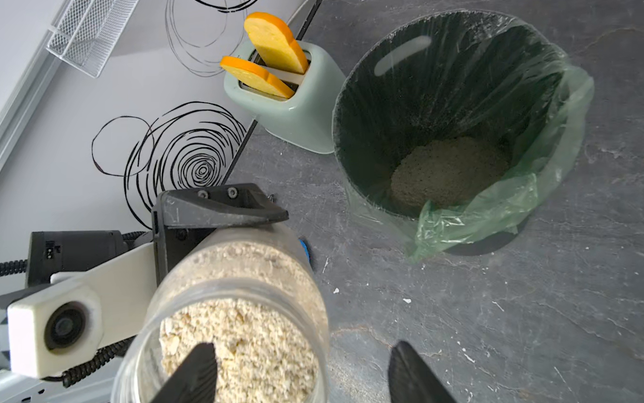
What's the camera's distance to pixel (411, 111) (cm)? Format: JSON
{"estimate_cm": 41.9}
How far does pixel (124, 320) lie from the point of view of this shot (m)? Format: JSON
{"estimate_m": 0.189}
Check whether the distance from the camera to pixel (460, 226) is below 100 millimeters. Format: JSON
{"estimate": false}
